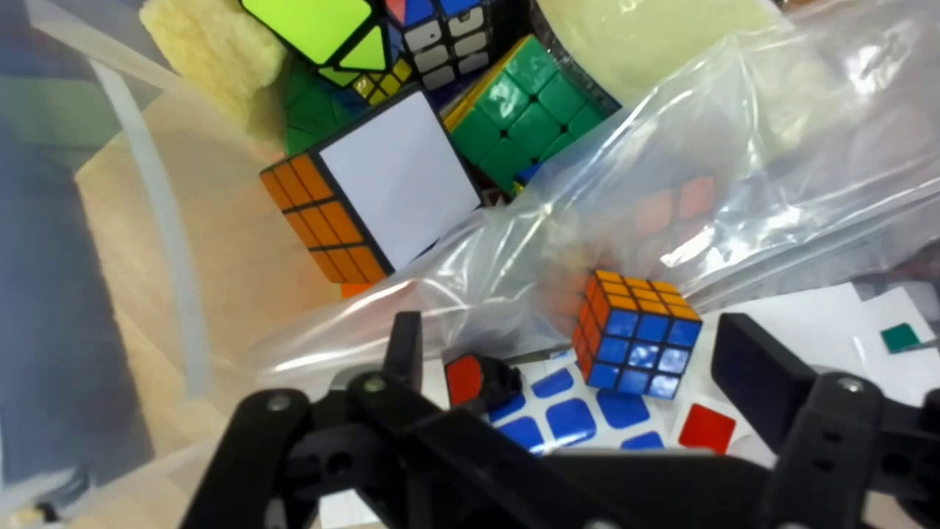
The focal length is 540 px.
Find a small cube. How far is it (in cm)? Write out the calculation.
Location: (637, 329)
Edges: (577, 324), (692, 347)
Size in pixels = sqrt((692 - 577)^2 + (347 - 324)^2) = 117 px
True size ≈ 3.7 cm
Depth = focal length * true size / size in pixels = 540 * 3.7 / 117 = 17.1 cm
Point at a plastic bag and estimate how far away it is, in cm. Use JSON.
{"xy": [768, 159], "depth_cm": 18.7}
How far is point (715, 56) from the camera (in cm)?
17.8
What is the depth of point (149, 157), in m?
0.141
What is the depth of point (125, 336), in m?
0.126
